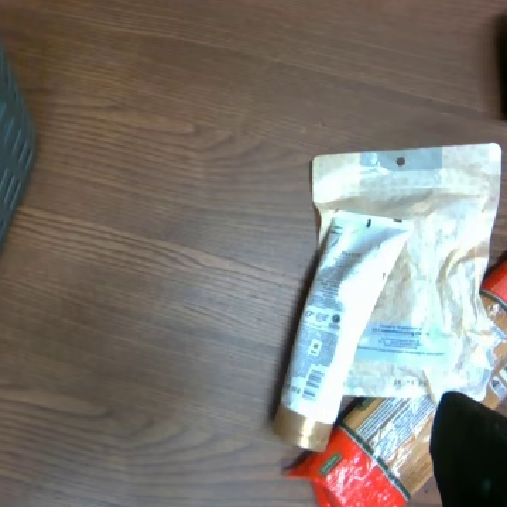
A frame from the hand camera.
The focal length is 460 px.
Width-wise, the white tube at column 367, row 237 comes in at 5.0 cm.
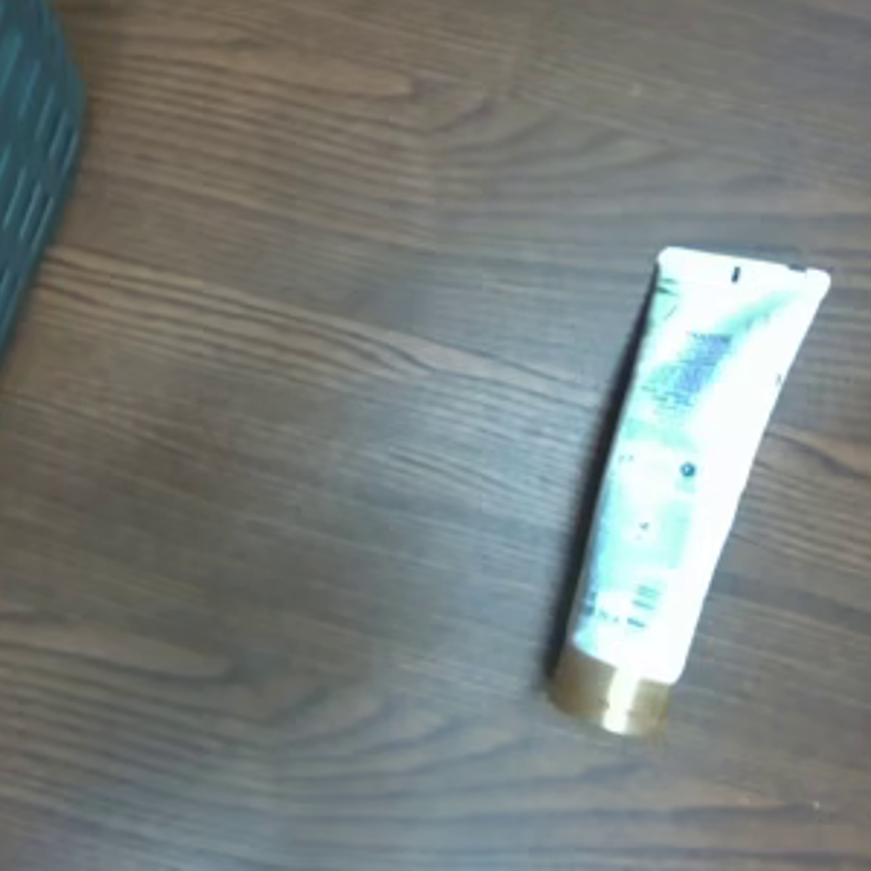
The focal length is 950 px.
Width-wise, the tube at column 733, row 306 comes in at 5.6 cm.
